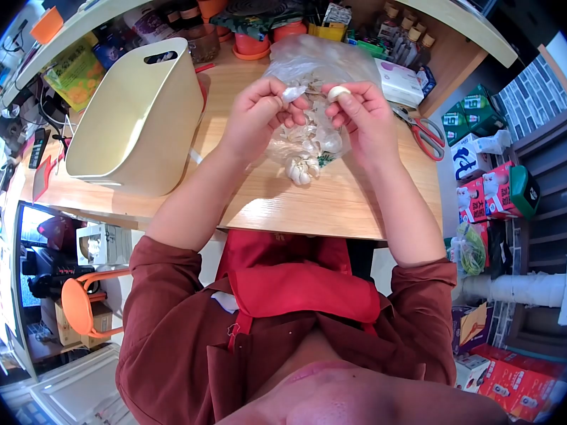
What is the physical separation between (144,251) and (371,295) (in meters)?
0.340

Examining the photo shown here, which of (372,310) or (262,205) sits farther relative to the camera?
(262,205)

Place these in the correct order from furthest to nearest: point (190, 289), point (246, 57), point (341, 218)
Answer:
point (246, 57) → point (341, 218) → point (190, 289)

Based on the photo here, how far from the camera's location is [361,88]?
22.1 centimetres

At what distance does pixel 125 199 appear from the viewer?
342 mm

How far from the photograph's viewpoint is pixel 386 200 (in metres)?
0.281

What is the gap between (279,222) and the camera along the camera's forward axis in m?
0.343

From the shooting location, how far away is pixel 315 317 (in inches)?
9.60

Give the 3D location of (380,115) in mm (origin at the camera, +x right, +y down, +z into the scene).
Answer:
(118, -117, 225)

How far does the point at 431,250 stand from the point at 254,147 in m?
0.287

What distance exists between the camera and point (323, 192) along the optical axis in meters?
0.350

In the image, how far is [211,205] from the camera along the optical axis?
0.928ft

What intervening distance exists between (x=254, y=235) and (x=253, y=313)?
34.4cm

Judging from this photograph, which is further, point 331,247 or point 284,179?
point 331,247

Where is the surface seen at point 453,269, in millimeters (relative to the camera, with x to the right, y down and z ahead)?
(275, 90, 262)

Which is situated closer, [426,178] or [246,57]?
[426,178]

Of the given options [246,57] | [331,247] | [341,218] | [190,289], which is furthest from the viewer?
[331,247]

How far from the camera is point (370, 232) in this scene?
1.115 ft

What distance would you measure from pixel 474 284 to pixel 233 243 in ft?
4.643

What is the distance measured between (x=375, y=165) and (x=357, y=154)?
0.109 feet

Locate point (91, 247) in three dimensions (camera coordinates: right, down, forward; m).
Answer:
(-1.156, 0.205, 0.911)

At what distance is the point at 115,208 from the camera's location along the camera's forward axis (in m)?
0.338

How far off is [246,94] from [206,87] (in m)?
0.245
